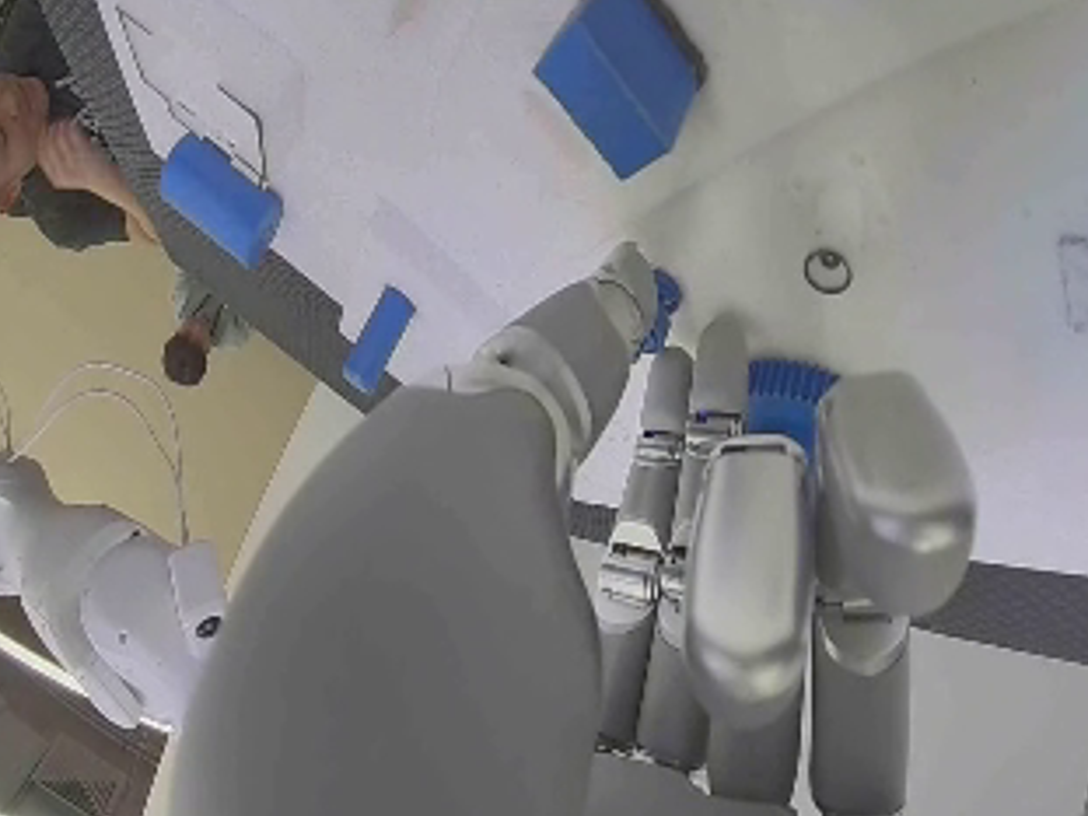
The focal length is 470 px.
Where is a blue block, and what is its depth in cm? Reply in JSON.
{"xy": [627, 78], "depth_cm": 5.9}
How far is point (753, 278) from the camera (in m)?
0.105
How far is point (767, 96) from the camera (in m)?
0.063
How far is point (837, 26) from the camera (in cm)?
4.8
